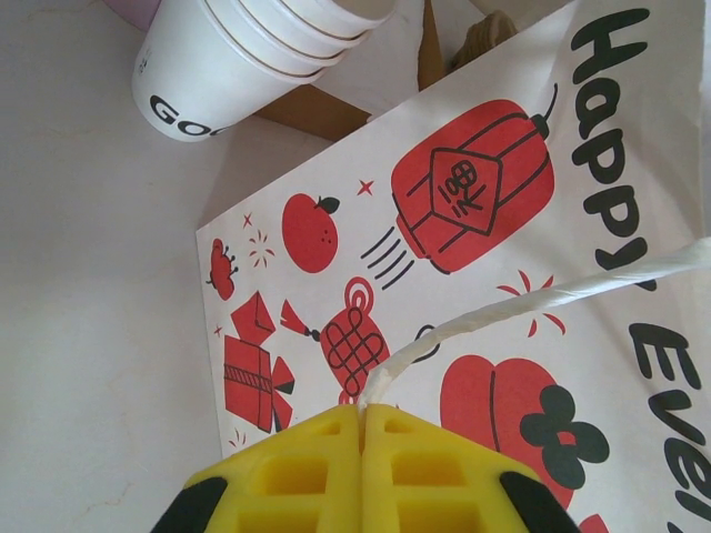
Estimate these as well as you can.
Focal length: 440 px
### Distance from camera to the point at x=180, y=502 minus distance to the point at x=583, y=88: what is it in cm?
Roughly -7.1 cm.

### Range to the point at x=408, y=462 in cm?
Roughly 7.2 cm.

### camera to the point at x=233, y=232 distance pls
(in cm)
Roughly 24.3 cm.

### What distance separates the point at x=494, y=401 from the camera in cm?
Roughly 14.9 cm.

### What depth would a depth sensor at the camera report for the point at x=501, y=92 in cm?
Roughly 14.4 cm.

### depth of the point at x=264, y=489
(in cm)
Roughly 6.4 cm.

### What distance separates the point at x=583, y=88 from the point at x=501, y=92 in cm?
Roughly 2.5 cm.

